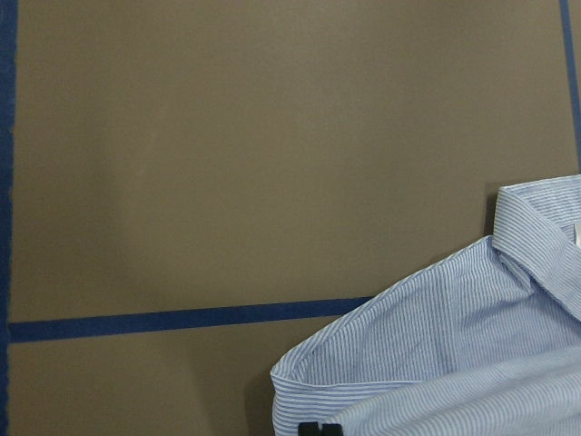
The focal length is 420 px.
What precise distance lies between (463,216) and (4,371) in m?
0.281

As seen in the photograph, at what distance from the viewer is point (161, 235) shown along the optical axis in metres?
0.228

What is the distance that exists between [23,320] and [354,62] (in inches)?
9.45

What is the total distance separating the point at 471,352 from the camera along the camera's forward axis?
280mm

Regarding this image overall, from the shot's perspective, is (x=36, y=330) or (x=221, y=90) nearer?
(x=36, y=330)

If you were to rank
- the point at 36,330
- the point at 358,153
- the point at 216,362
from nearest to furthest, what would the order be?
the point at 36,330
the point at 216,362
the point at 358,153

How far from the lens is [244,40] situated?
253 millimetres

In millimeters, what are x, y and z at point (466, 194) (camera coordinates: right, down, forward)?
(122, -18, 294)

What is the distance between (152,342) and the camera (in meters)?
0.221

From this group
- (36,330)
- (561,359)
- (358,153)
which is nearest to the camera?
(36,330)

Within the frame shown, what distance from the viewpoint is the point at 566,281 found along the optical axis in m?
0.307

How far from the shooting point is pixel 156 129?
23.2cm

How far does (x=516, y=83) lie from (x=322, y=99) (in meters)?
0.162

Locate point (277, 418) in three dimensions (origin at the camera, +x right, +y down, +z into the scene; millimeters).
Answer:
(-7, 102, 219)

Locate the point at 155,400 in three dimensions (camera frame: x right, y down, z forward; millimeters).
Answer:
(-70, 93, 219)

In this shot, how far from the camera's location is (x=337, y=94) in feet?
0.885

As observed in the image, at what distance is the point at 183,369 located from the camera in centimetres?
22.5

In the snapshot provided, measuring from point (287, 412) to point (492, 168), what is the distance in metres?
0.218

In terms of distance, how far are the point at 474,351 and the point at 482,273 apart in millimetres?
52

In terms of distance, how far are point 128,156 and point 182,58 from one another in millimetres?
65

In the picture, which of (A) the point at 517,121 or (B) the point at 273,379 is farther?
(A) the point at 517,121

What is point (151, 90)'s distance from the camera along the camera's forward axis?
233 mm

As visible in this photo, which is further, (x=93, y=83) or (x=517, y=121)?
(x=517, y=121)
